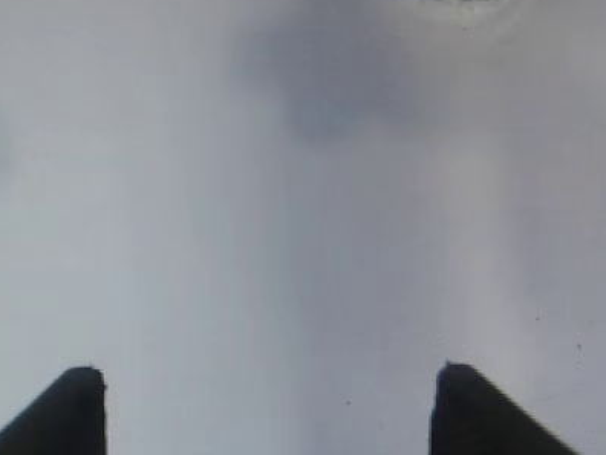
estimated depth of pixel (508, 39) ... 31cm
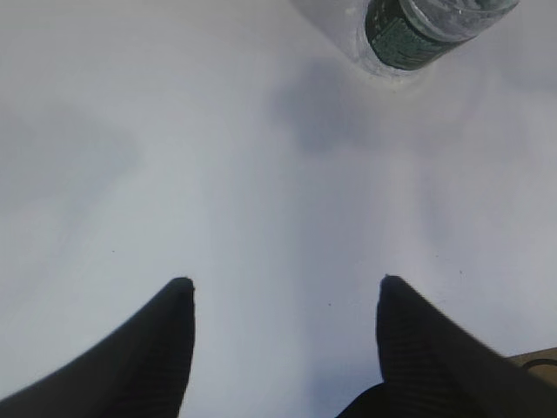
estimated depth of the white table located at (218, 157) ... 29cm
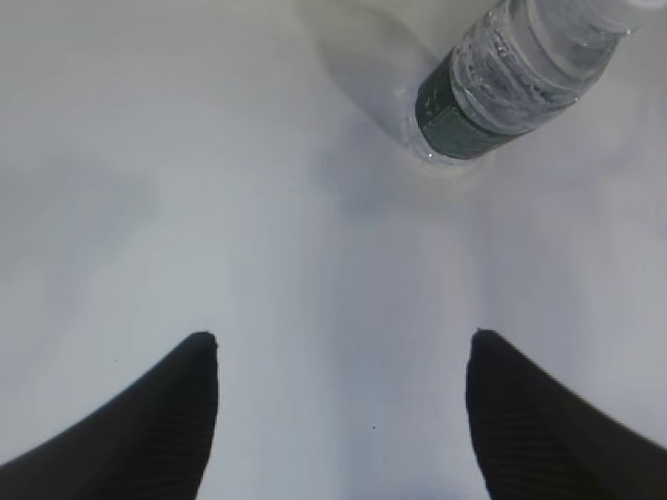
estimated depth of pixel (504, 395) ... 10cm
